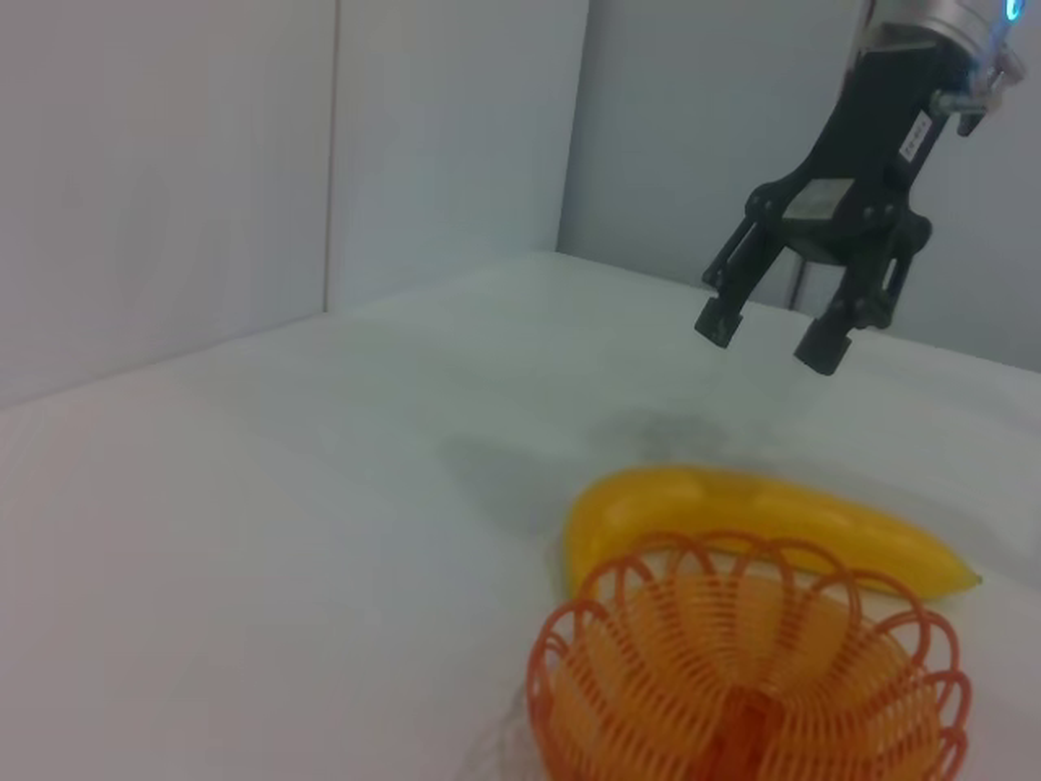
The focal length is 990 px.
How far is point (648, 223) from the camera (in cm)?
102.4
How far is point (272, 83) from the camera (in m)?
0.64
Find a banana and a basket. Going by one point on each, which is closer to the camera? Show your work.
Banana: at (747, 511), depth ≈ 47.5 cm
Basket: at (747, 674), depth ≈ 35.9 cm
Comparison: 35.9 < 47.5
Closer: basket
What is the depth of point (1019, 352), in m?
0.89
